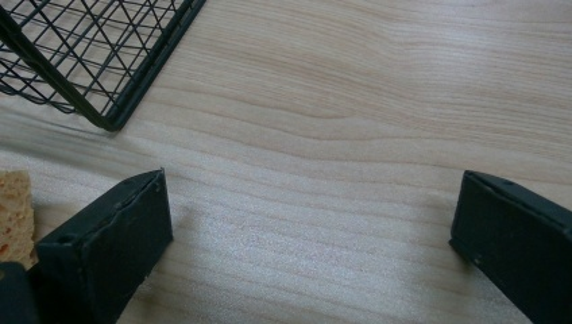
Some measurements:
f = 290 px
Distance from pixel (88, 78) to pixel (453, 100) in m?
0.155
the depth at pixel (316, 185) in m?
0.104
How far are pixel (316, 185) and pixel (74, 170) from each other in m?
0.089
is pixel (138, 246) further away than 0.04 m from cam
yes
In terms of depth, which comes first from the camera: pixel (88, 78) or pixel (502, 180)?
pixel (502, 180)
